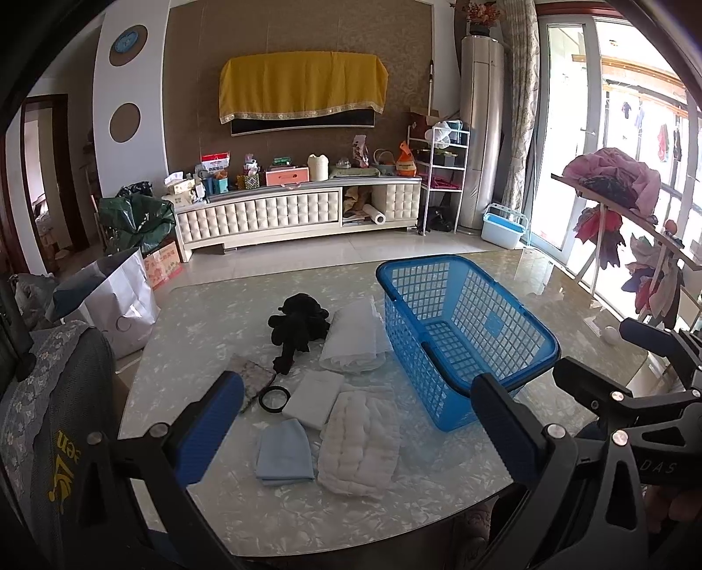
* **camera depth of the quilted white cloth near column 359, row 442 (cm):** 29
* **depth at the small white folded cloth near column 313, row 396 (cm):** 35
* **the empty blue basket near column 464, row 333 distance to camera (cm):** 44
* **depth order the light blue cloth near column 282, row 451 vs the white gauzy cloth near column 355, row 336 - farther:** white gauzy cloth
* **the small white folded cloth near column 313, row 396 ↔ the quilted white cloth near column 359, row 442 distance (cm):** 9
* **depth reading for the marble table near column 307, row 504 (cm):** 23
